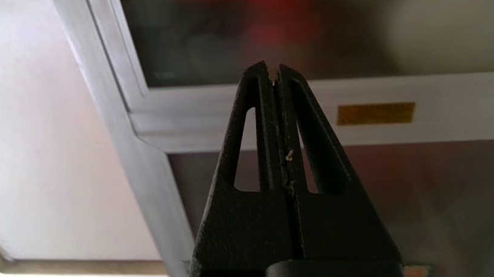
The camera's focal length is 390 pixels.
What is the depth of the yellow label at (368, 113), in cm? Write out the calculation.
Actual size ≈ 9.1 cm
Endpoints: (337, 115), (413, 112)
Size in pixels = √((413 − 337)² + (115 − 112)²) = 76 px
Depth = focal length × actual size / size in pixels = 390 × 9.1 / 76 = 46.7 cm
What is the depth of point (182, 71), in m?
0.462
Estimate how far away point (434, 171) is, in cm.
54.1
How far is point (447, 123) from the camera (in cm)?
48.4
